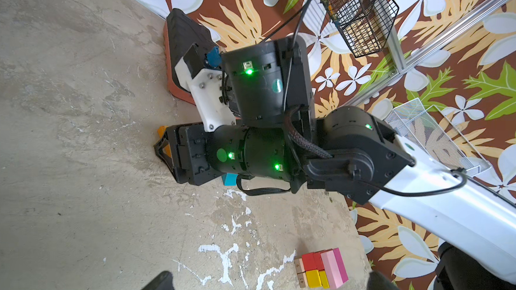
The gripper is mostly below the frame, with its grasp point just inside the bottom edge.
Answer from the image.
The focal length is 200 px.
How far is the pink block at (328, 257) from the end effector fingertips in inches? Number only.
12.8
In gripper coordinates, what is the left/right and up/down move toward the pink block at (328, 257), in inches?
4.6 right, then 8.7 down
